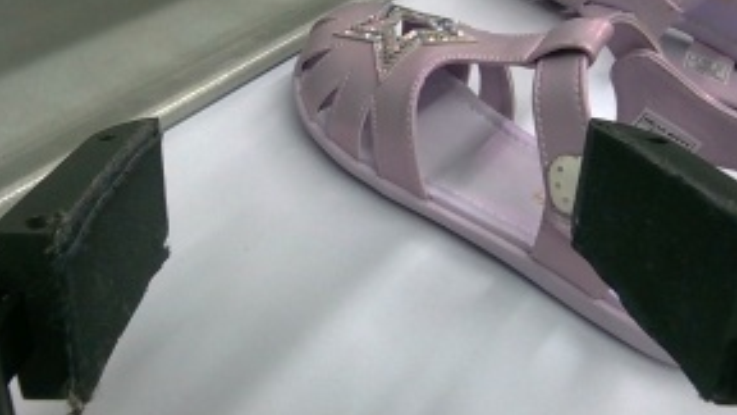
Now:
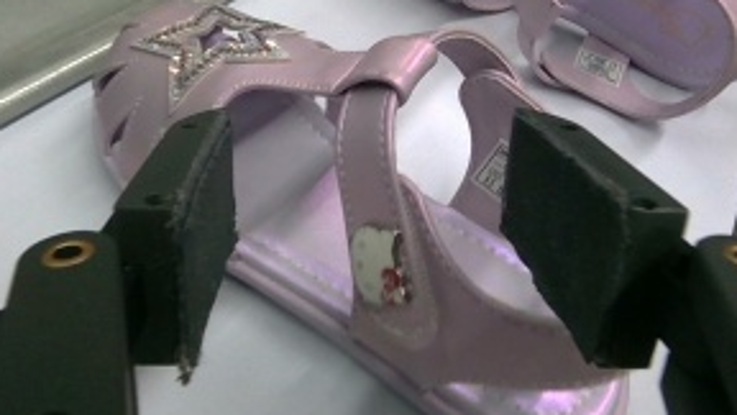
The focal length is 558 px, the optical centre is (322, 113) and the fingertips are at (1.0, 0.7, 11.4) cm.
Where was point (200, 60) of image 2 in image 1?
[400, 43]
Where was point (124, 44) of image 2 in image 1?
[325, 34]
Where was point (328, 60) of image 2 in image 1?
[511, 40]
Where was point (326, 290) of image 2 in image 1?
[505, 224]
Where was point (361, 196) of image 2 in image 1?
[557, 135]
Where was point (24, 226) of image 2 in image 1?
[248, 175]
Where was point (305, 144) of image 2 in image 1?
[467, 118]
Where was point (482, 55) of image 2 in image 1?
[634, 38]
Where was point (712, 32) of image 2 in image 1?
out of view
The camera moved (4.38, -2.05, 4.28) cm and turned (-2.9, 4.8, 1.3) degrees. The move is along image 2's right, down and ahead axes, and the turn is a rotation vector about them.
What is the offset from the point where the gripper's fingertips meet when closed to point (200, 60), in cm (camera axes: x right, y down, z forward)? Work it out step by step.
Match in image 1: (400, 43)
Lens distortion: small
Corrected for the turn = (400, 43) rotated by (2.9, -4.8, -1.3) degrees = (351, 14)
Shift in x = 351 - 200 = 151 px
Pixels from centre = 351 - 322 = 29 px
Depth = (focal length * move right - pixels from centre * move ahead) / shift = (558 * 4.38 - 29 * 4.28) / 151 = (2444.04 - 124.12) / 151 = 2319.92 / 151 = 15.4 cm
Right of the camera = (x - centre x) * depth / focal length = (200 - 322) * 15.4 / 558 = -3.4 cm
Down from the camera = (y - centre y) * depth / focal length = (60 - 113) * 15.4 / 558 = -1.5 cm
From the fingertips = (right, down, depth) - fingertips = (-3.4, -1.5, 15.4) - (1.0, 0.7, 11.4) = (-4.4, -2.2, 4.0) cm
If I closed now, would that point be between the fingertips? no
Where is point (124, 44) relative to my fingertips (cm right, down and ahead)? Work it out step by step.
Match in image 1: (325, 34)
Lens distortion: small
Corrected for the turn = (325, 34) rotated by (2.9, -4.8, -1.3) degrees = (276, 5)
Shift in x = 276 - 124 = 152 px
Pixels from centre = 276 - 322 = -46 px
Depth = (focal length * move right - pixels from centre * move ahead) / shift = (558 * 4.38 - (-46) * 4.28) / 152 = (2444.04 - (-196.88)) / 152 = 2640.92 / 152 = 17.4 cm
Right of the camera = (x - centre x) * depth / focal length = (124 - 322) * 17.4 / 558 = -6.2 cm
Down from the camera = (y - centre y) * depth / focal length = (44 - 113) * 17.4 / 558 = -2.2 cm
From the fingertips = (right, down, depth) - fingertips = (-6.2, -2.2, 17.4) - (1.0, 0.7, 11.4) = (-7.2, -2.9, 6.0) cm
If I closed now, would that point be between the fingertips? no
